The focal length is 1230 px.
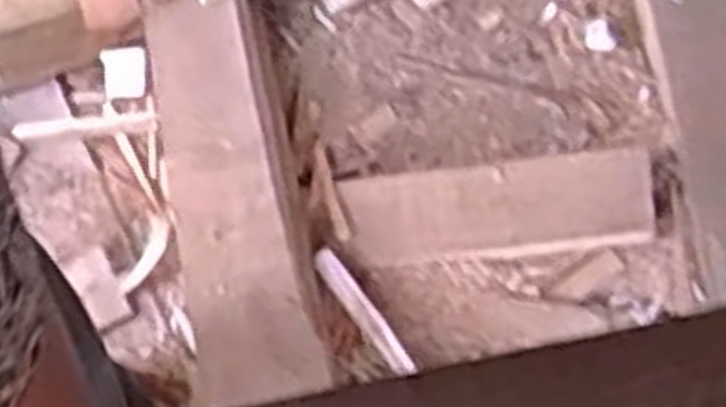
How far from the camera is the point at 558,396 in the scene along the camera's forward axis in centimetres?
50.5

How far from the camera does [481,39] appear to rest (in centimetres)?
142.4

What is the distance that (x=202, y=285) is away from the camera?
1.230m

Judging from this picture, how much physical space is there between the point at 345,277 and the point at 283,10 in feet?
1.103

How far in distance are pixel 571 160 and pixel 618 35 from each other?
20.0 cm

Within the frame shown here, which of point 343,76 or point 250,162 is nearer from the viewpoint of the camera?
point 250,162

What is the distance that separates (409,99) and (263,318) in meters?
0.310

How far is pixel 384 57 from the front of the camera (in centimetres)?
139.0

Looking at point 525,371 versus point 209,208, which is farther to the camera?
point 209,208

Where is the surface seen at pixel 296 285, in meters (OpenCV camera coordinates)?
(-0.066, 0.081, 1.218)

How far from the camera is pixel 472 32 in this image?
1.412 metres

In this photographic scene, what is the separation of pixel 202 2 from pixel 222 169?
0.664 ft

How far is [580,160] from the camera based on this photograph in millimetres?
1328

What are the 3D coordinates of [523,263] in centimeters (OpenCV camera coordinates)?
(16.9, 6.3, 130.1)

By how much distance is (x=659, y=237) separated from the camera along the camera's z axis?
4.287ft

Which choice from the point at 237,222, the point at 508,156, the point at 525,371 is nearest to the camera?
the point at 525,371

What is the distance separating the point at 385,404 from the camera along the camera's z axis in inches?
19.75

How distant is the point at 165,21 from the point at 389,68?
0.251 meters

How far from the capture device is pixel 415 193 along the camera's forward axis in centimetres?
130.0

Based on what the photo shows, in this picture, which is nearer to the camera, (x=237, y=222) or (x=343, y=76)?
(x=237, y=222)

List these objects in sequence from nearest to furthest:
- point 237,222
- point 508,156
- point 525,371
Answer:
point 525,371 < point 237,222 < point 508,156

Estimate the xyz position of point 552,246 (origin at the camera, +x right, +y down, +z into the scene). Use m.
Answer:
(0.199, 0.045, 1.291)

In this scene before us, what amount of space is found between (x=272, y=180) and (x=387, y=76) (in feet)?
0.678
